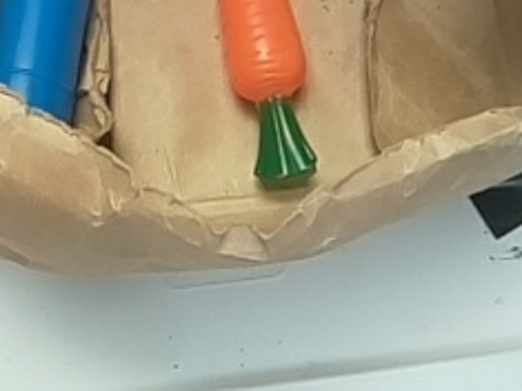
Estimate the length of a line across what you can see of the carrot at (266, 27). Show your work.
Physical span ≈ 2.9 cm
Edges: (223, 38), (296, 20)
Span in pixels = sqrt((296 - 223)^2 + (38 - 20)^2) = 75 px
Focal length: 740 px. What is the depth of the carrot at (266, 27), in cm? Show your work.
Distance from the camera = focal length * physical span / span in pixels = 740 * 2.9 / 75 = 28.6 cm
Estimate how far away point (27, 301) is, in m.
0.294
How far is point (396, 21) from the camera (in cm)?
29.1
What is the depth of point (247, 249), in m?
0.156
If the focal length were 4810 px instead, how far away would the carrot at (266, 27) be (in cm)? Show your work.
Distance from the camera = focal length * physical span / span in pixels = 4810 * 2.9 / 75 = 186.0 cm
